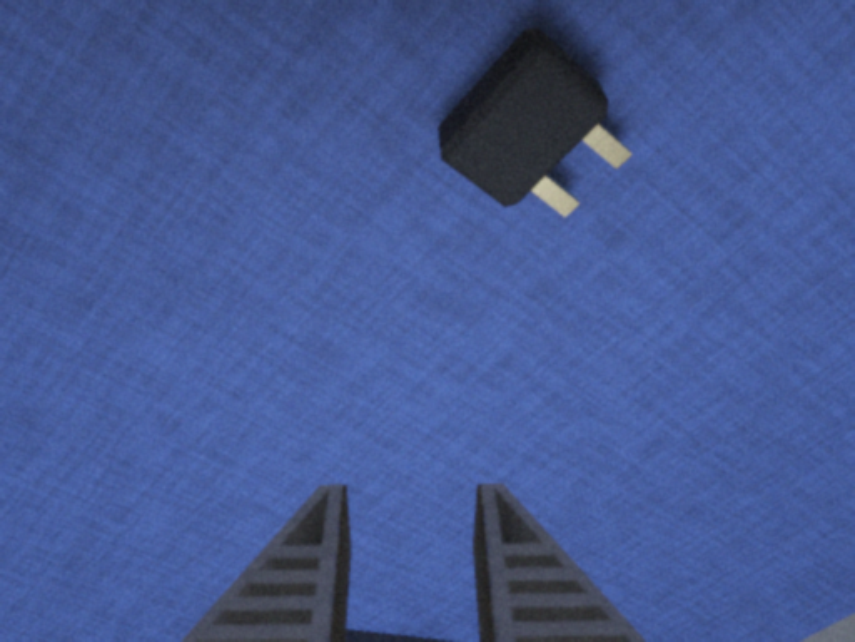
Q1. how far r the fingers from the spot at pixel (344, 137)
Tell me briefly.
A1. Estimated at 0.150m.

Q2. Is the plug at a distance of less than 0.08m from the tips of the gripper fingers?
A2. No

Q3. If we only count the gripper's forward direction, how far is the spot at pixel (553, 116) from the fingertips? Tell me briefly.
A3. Estimated 0.128m.

